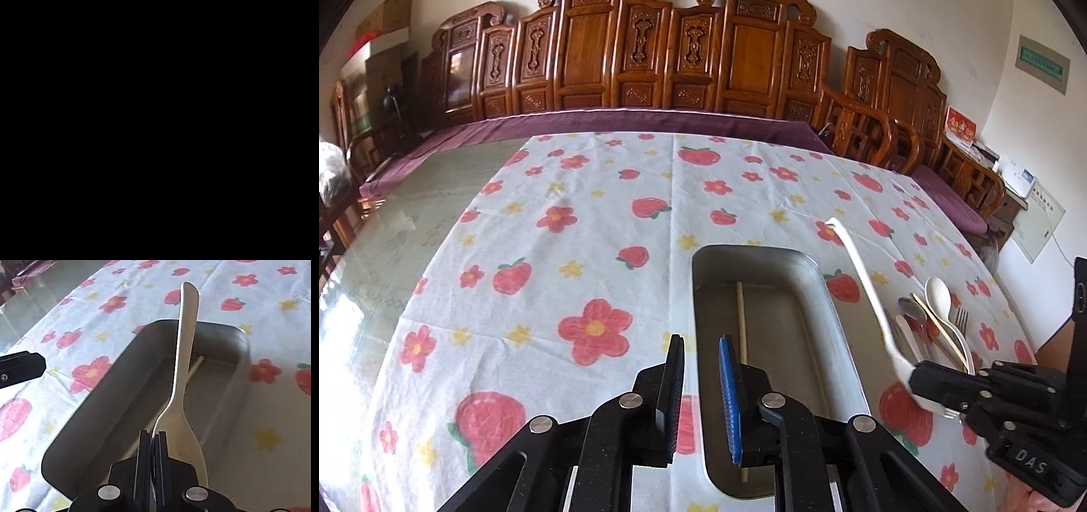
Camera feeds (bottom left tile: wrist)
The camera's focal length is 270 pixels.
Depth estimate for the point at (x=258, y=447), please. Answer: 22.0 cm or so.
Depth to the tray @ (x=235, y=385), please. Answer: Estimated at 21.3 cm.
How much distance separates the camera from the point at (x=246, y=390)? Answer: 25.7 cm or so.
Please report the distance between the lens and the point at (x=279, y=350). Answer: Its depth is about 28.6 cm.
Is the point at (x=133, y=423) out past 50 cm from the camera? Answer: no
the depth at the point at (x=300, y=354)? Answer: I'd estimate 27.1 cm.
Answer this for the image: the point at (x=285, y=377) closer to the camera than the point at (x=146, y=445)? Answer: no
